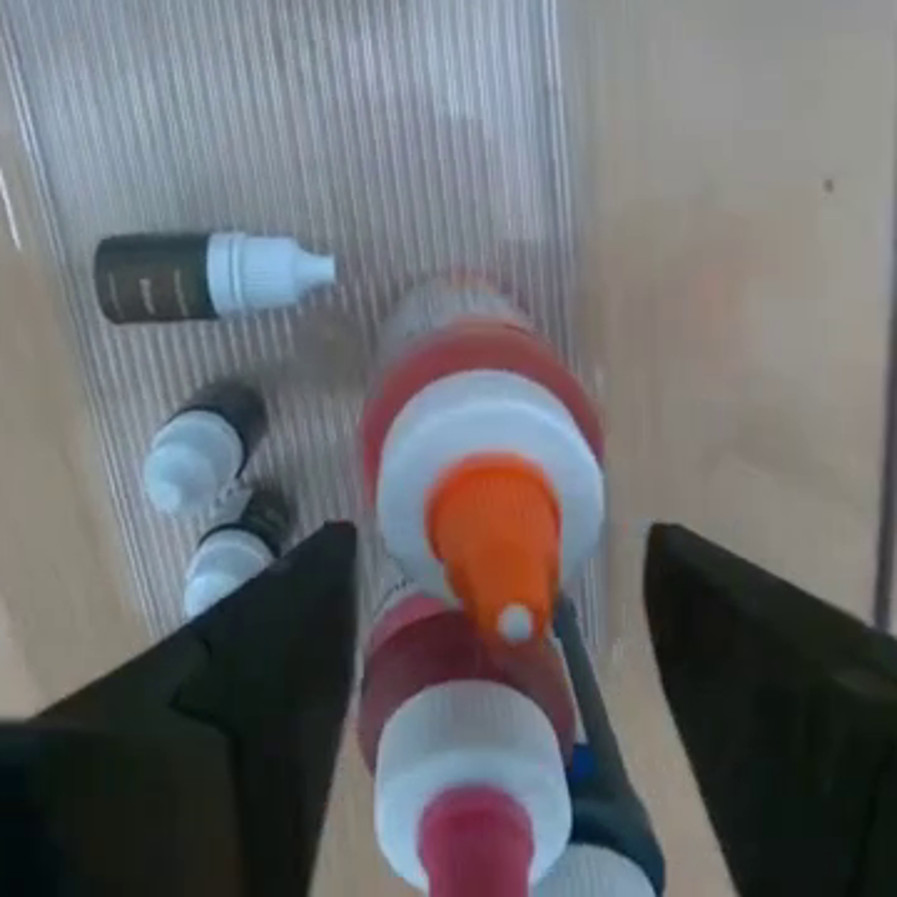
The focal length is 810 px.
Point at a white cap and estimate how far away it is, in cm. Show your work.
Location: (265, 272)
Edges: (208, 274), (335, 274)
Apparent size = 335 - 208 = 127 px
Actual size ≈ 2.6 cm
Distance = focal length · actual size / apparent size = 810 · 2.6 / 127 = 16.6 cm
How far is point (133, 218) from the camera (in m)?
0.180
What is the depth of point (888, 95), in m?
0.170
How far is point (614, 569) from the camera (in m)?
0.205
